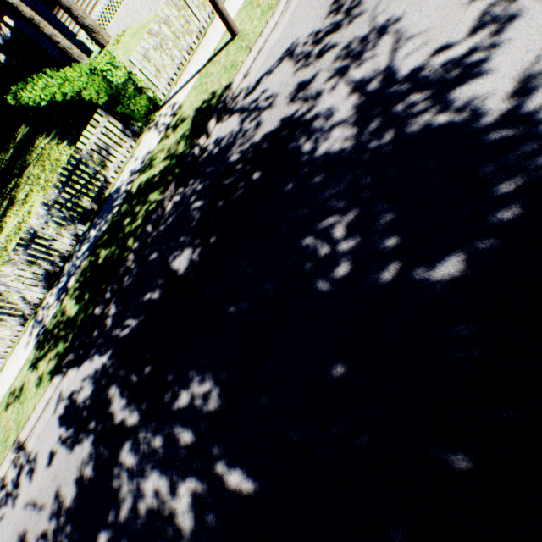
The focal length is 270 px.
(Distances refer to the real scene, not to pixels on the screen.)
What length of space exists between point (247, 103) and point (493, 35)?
14.1 feet

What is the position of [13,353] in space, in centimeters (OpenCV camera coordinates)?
(-782, 250, 822)

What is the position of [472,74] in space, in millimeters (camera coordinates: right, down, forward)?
(2531, -2468, 3396)

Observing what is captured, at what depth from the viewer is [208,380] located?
13.2 feet

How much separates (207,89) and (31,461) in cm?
966

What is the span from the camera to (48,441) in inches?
227

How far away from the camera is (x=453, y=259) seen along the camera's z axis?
283 cm

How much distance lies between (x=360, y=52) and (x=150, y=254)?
5.61 metres

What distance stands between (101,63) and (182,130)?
3.19m

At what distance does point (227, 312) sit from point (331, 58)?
4.94m

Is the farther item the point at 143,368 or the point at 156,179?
the point at 156,179

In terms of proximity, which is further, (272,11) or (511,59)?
(272,11)

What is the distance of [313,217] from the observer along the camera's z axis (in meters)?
3.98

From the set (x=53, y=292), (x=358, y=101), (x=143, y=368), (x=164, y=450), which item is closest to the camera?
(x=164, y=450)

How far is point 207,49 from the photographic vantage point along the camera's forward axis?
8.05 metres

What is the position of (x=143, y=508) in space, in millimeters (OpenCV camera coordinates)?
(-1822, 3395, 3873)

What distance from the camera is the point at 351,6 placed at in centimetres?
518

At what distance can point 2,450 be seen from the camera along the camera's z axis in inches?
256

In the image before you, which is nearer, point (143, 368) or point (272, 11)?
point (143, 368)

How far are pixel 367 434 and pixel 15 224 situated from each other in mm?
18945

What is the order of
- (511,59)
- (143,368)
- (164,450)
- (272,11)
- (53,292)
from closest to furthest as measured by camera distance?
1. (511,59)
2. (164,450)
3. (143,368)
4. (272,11)
5. (53,292)

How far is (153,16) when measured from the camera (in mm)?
13352

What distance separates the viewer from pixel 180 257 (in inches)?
214
